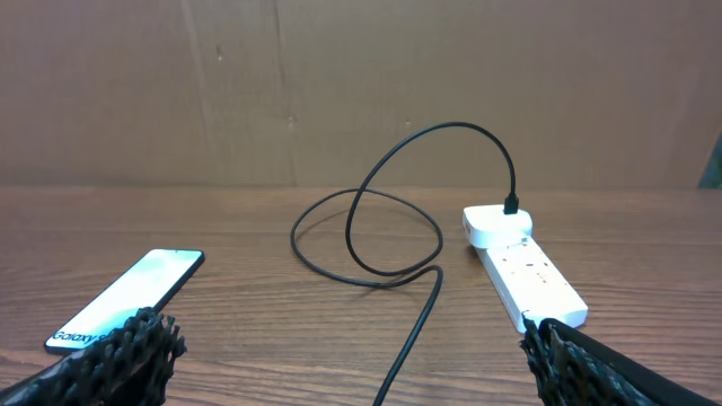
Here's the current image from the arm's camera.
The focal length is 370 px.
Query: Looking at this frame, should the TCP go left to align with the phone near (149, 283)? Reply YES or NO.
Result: YES
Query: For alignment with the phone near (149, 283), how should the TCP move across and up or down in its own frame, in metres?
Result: 0.229 m left; 0.175 m down
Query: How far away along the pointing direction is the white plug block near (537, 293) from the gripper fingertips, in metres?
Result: about 0.200 m
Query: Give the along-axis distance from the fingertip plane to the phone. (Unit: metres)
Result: about 0.250 m
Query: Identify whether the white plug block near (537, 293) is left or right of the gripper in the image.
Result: right
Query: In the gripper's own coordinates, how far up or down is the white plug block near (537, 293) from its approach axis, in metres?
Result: 0.146 m down
